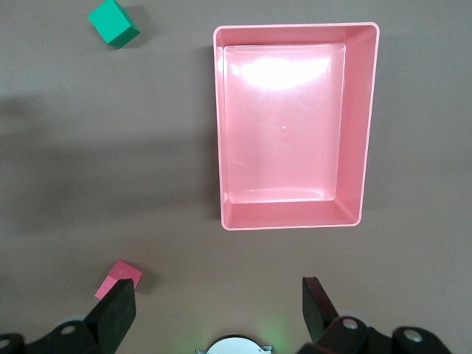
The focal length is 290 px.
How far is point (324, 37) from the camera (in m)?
0.473
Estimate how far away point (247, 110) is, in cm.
53.4
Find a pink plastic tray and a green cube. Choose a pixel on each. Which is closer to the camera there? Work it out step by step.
Pink plastic tray: at (296, 82), depth: about 52.0 cm
Green cube: at (110, 18), depth: about 44.2 cm
Compare the depths: 44.2 < 52.0
Closer: green cube
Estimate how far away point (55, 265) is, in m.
0.627
